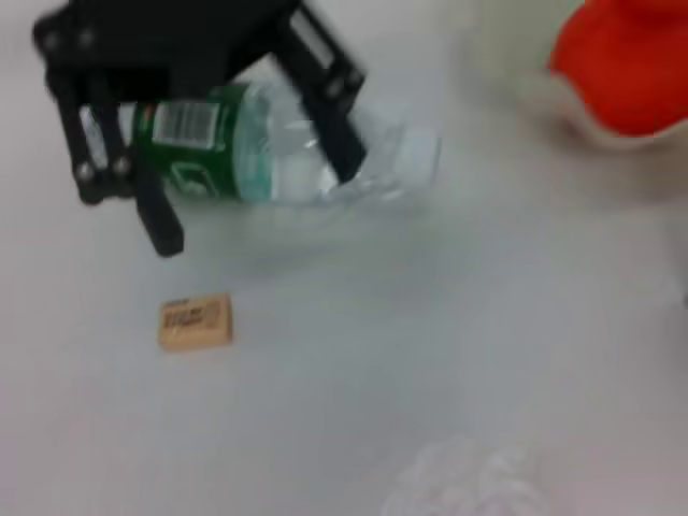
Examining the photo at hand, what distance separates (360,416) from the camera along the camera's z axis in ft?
0.929

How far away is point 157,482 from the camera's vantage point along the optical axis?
27.5cm

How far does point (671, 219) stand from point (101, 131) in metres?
0.270

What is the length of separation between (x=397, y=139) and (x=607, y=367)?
0.142 meters

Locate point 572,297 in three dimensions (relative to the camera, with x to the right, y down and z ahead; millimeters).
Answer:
(104, 18, 308)

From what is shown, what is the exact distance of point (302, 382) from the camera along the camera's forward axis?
295 mm

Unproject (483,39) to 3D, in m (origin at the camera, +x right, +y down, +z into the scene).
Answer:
(0.076, -0.127, 0.378)

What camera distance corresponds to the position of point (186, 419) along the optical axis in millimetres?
289

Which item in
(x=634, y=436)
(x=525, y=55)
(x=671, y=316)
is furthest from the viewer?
(x=525, y=55)

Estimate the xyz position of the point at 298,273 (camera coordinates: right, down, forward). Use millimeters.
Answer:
(-27, 7, 329)

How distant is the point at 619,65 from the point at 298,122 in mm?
161

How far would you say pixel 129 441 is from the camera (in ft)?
0.938

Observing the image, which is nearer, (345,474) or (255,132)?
(345,474)

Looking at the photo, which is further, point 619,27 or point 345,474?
point 619,27

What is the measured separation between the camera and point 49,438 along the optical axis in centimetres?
29.0

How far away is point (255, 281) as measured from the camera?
329 millimetres

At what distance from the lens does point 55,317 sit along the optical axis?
0.327 m

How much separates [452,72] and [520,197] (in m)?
0.107

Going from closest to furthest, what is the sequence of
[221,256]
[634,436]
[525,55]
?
1. [634,436]
2. [221,256]
3. [525,55]

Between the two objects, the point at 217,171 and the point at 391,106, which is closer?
the point at 217,171

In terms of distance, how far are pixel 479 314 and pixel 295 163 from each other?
117 mm

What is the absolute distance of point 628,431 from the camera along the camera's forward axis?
270mm

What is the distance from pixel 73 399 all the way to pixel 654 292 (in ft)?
0.892
